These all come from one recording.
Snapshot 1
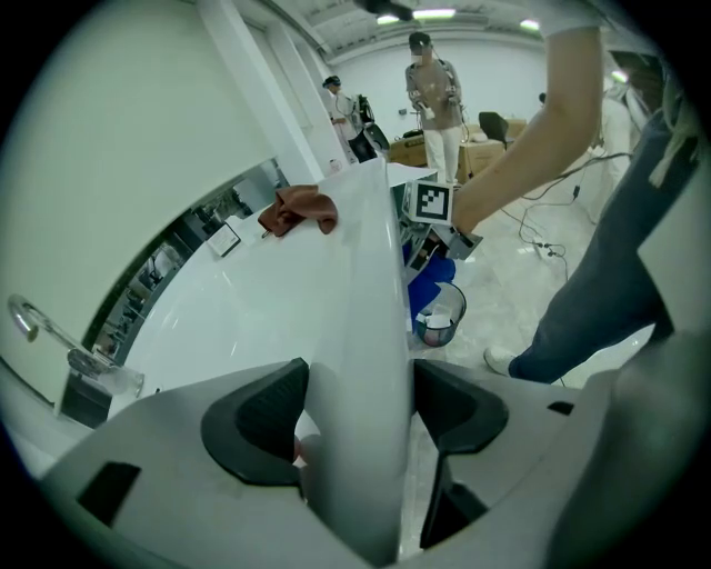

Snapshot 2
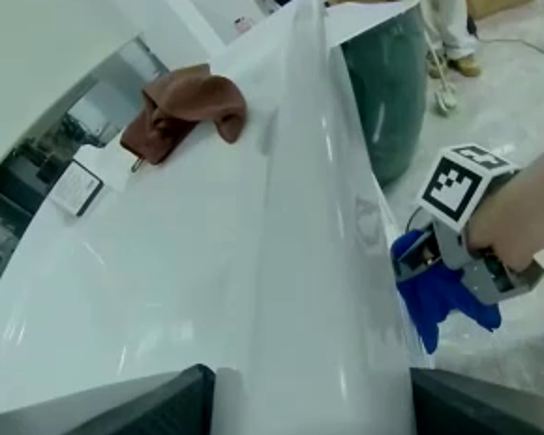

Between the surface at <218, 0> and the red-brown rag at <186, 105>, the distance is 205.1 centimetres.
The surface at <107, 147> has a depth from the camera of 50.8 centimetres.
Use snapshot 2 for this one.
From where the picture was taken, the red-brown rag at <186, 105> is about 24.6 centimetres away.
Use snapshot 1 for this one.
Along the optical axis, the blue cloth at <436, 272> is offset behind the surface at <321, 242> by 13.7 centimetres.
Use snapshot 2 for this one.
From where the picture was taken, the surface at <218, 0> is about 171.5 centimetres away.
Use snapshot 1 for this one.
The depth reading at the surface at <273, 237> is 26.8 centimetres.
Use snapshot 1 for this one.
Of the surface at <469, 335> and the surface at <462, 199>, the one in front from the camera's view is the surface at <462, 199>.
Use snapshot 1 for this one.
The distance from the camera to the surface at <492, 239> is 105.4 centimetres.
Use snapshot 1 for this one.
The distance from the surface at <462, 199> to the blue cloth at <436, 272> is 14.5 centimetres.
